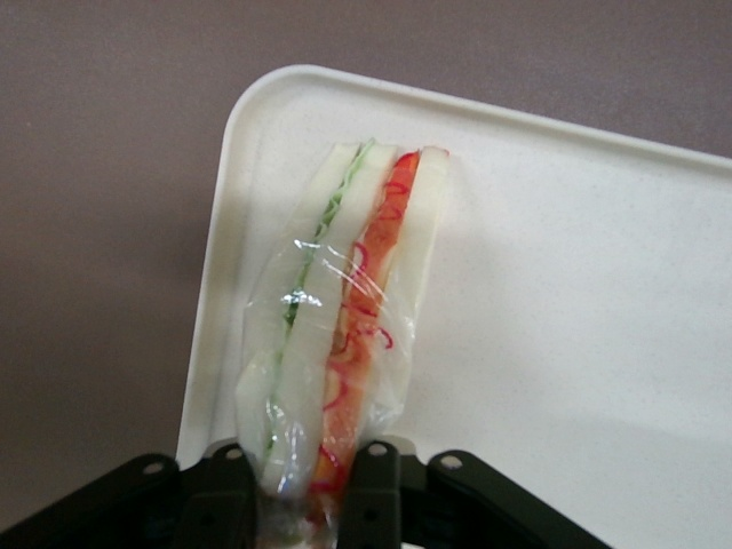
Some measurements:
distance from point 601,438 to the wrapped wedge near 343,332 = 13.8cm
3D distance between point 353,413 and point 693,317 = 14.9cm
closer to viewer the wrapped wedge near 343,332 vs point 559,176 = the wrapped wedge near 343,332
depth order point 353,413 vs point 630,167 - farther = point 630,167
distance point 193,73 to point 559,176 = 16.0cm
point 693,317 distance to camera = 17.7cm
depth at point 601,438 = 19.0cm
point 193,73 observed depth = 19.1cm
